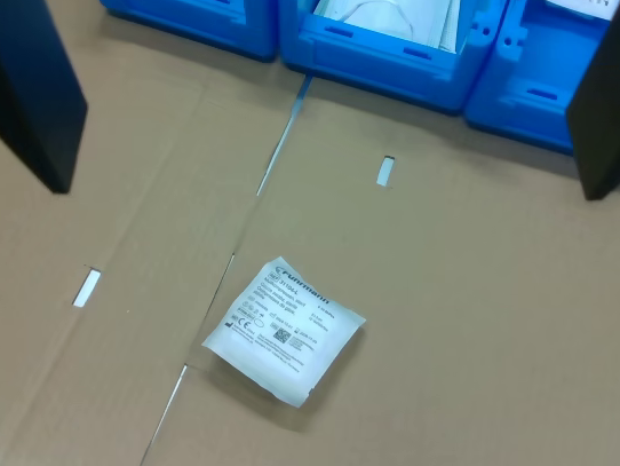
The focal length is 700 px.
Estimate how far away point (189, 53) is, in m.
0.573
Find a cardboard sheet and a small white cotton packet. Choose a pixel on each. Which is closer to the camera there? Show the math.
Cardboard sheet: at (508, 293), depth ≈ 48.4 cm
Small white cotton packet: at (281, 333), depth ≈ 42.5 cm
Compare the depths: 42.5 < 48.4
Closer: small white cotton packet
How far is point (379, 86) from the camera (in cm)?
54.8
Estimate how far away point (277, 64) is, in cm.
57.4
